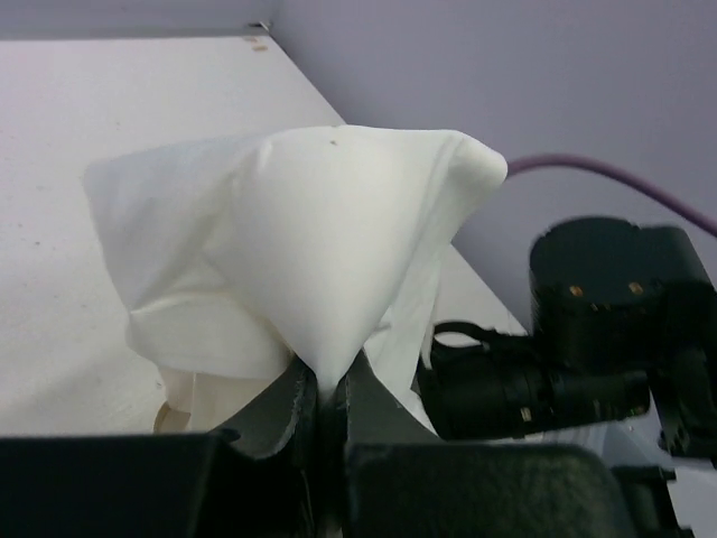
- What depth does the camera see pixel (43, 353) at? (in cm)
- Estimated at 30.4 cm.
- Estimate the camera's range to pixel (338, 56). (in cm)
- 70.2 cm from the camera.
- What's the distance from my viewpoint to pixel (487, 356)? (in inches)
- That's 9.4 in.
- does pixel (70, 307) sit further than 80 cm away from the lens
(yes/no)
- No.
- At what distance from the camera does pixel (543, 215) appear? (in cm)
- Roughly 62.9 cm.
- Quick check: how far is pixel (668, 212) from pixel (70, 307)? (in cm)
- It comes to 65.4 cm.
